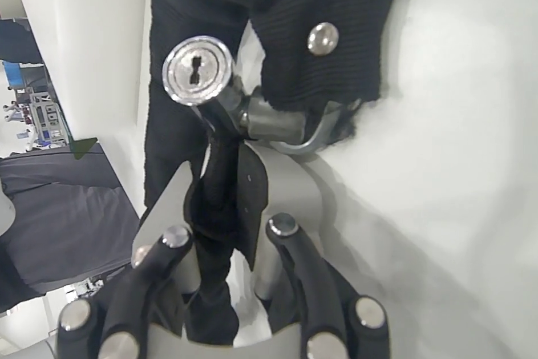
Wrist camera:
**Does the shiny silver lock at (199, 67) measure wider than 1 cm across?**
yes

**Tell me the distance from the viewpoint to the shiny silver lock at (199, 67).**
0.09 m

